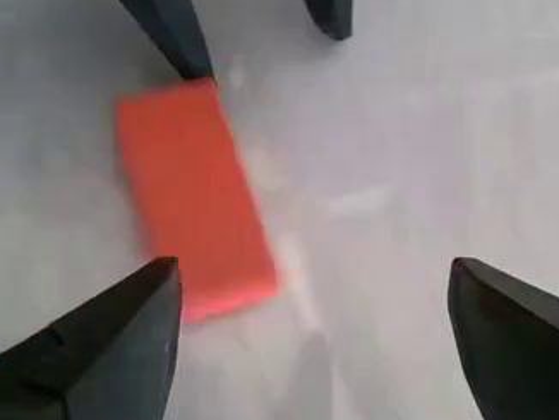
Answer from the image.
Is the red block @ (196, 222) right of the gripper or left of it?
Left!
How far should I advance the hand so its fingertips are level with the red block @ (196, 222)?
4.1 cm more.
